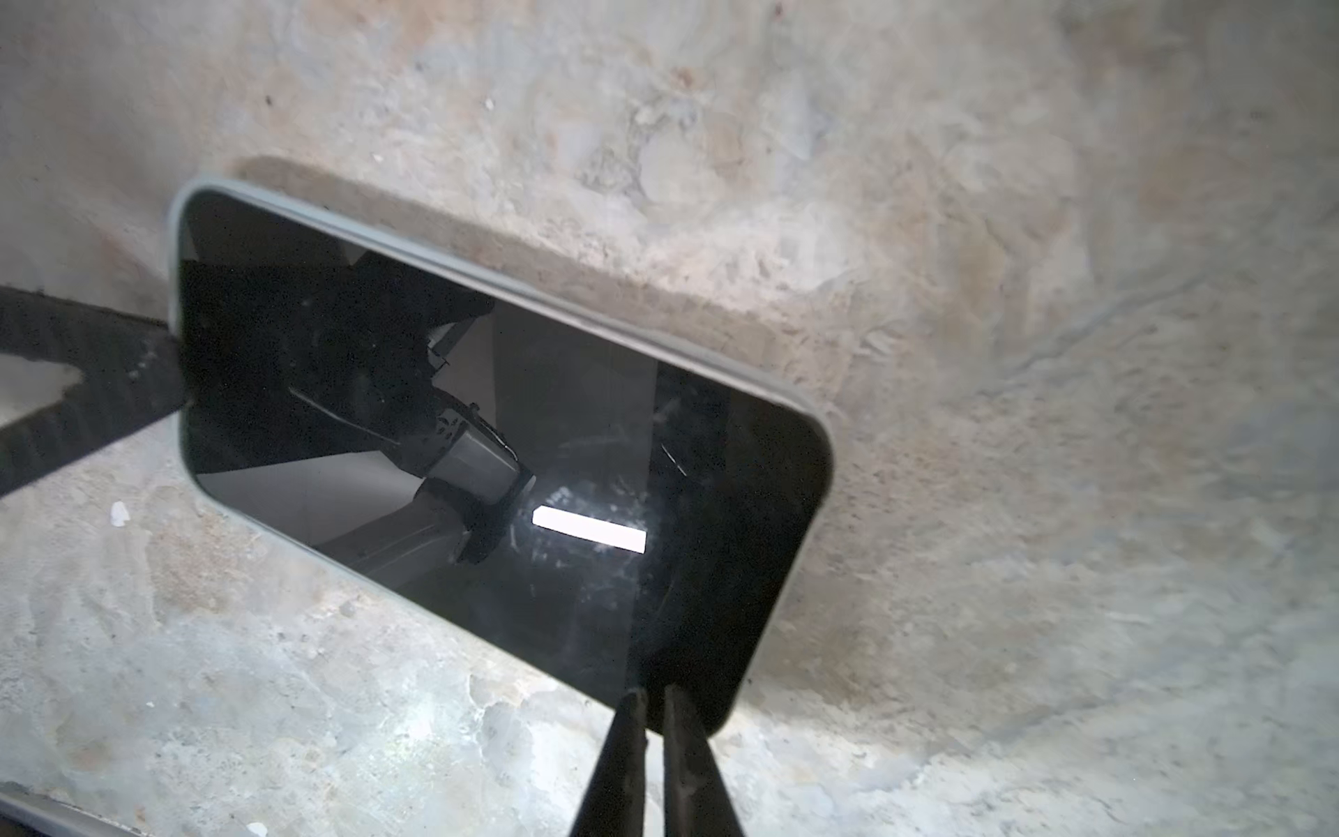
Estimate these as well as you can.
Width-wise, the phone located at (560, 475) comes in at 7.6 centimeters.
